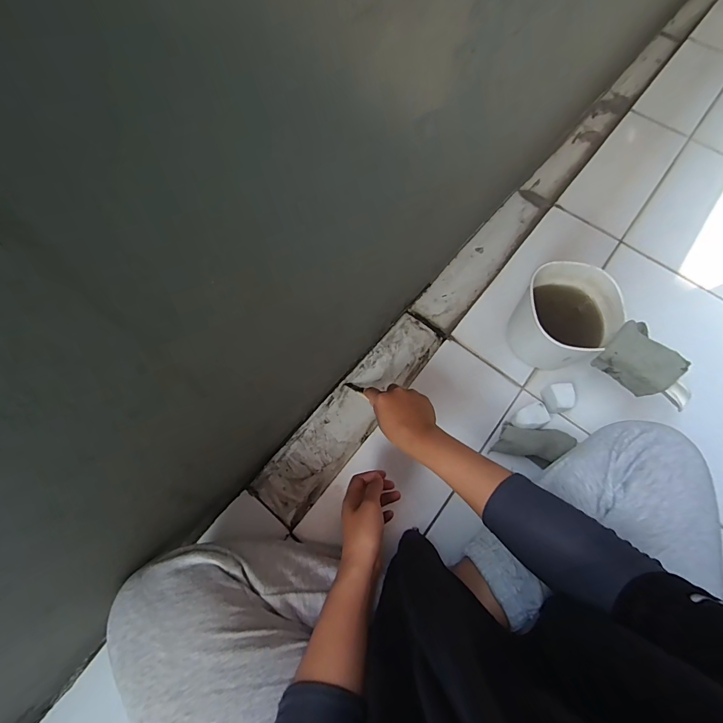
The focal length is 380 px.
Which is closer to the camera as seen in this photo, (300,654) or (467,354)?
(300,654)

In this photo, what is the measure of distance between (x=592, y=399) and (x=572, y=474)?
14.78 inches

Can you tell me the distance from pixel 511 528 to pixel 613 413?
48.4 centimetres

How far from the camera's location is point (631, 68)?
3.162ft

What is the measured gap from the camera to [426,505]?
547 millimetres

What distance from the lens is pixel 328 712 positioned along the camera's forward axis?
316 millimetres

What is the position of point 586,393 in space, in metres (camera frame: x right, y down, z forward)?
(0.442, 0.063, 0.744)

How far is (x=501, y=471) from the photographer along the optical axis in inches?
16.17

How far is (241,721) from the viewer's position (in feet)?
1.072

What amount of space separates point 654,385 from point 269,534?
579 mm

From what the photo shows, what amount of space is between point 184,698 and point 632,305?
895mm

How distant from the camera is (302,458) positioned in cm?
58.1

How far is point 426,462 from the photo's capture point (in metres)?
0.449

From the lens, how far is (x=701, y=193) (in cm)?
77.1

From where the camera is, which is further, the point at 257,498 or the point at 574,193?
the point at 574,193

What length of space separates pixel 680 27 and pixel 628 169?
663mm

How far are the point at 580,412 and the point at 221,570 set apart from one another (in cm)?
71.1

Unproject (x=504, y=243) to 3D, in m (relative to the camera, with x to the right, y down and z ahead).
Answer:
(0.284, -0.236, 0.751)

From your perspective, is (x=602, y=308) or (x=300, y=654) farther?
(x=602, y=308)

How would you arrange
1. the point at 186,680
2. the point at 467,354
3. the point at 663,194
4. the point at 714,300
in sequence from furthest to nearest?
the point at 663,194 → the point at 714,300 → the point at 467,354 → the point at 186,680

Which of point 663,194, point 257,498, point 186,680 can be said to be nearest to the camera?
point 186,680

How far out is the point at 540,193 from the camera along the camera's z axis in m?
0.806

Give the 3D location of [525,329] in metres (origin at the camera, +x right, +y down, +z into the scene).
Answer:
(0.284, -0.055, 0.653)
